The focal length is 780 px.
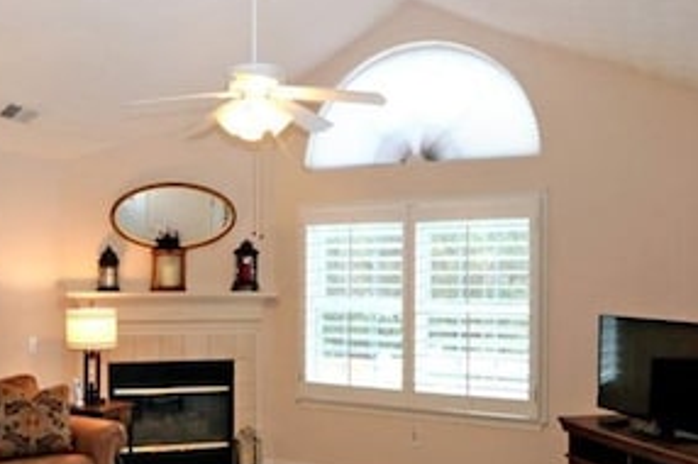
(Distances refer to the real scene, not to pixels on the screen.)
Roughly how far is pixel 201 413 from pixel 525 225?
9.75 feet

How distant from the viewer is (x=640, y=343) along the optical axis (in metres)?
4.64

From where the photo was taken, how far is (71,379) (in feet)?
20.2

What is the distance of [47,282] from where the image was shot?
610cm

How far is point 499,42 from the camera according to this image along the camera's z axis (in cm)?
580

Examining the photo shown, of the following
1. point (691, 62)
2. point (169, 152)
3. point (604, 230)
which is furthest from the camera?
point (169, 152)

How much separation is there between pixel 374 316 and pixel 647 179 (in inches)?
85.5

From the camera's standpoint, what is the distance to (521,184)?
18.7 feet

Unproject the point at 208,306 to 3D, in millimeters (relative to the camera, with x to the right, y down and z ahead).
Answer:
(-1168, 618, 6308)

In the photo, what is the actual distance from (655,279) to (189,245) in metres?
3.51

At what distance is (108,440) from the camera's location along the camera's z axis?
16.1ft

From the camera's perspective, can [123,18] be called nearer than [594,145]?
Yes

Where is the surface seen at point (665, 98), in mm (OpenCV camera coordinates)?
(2020, -849, 5309)

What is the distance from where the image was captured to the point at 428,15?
19.8ft

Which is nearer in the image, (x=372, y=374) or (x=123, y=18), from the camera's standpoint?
(x=123, y=18)

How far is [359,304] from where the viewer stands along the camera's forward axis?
20.3 feet

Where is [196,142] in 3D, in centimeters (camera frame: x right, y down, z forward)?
(-129, -74, 648)

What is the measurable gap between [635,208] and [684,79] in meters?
0.87

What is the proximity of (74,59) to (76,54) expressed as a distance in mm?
57

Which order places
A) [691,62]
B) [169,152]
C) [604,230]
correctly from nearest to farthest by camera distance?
1. [691,62]
2. [604,230]
3. [169,152]

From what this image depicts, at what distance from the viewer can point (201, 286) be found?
6422 millimetres

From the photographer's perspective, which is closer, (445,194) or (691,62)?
(691,62)

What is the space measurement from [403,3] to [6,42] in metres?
2.99
